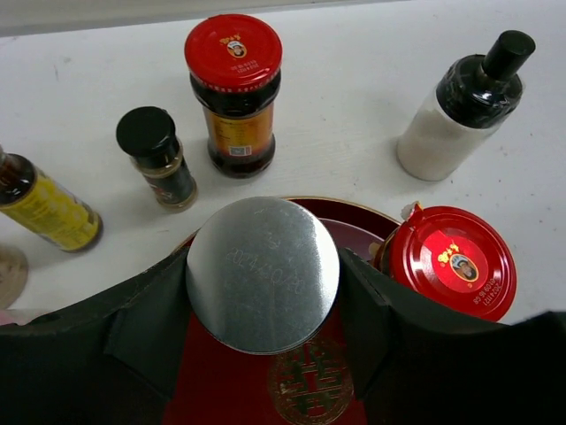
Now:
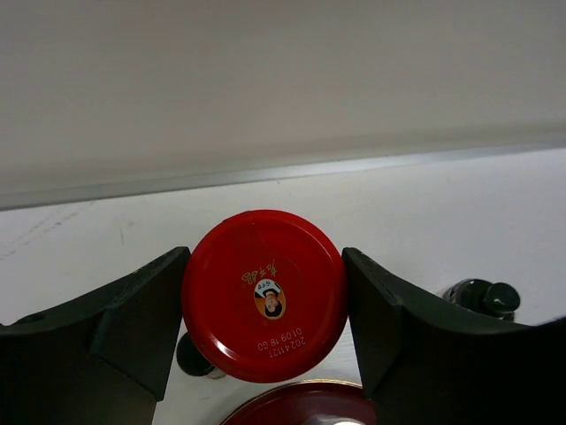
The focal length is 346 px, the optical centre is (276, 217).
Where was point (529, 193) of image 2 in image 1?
[521, 29]
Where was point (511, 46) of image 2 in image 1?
out of view
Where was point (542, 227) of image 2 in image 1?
[535, 60]
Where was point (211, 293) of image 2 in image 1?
moved
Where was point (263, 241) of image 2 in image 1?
moved
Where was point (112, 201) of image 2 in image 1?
[41, 37]
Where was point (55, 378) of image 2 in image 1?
on the gripper
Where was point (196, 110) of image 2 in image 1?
out of view
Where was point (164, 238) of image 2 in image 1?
[107, 74]
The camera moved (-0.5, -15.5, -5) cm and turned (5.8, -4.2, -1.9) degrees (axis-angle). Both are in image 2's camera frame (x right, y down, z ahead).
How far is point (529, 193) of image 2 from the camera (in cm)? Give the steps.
Same point in image 1: (521, 29)
Lens distortion: small
Corrected for the turn = (521, 29) rotated by (-5.8, 4.2, 1.9) degrees = (554, 72)
Parallax in y = 72 − 193 = -121 px
Pixels from centre = 72 − 217 = -145 px
Depth = (focal length × move down − pixels from centre × move ahead) ÷ parallax = (346 × (-15.5) − (-145) × (-5)) ÷ (-121) = (-5363 − 725) ÷ (-121) = -6088 ÷ (-121) = 50.3 cm
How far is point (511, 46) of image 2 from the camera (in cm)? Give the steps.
Same point in image 1: out of view, so can't triangulate
Depth ≈ 37.6 cm
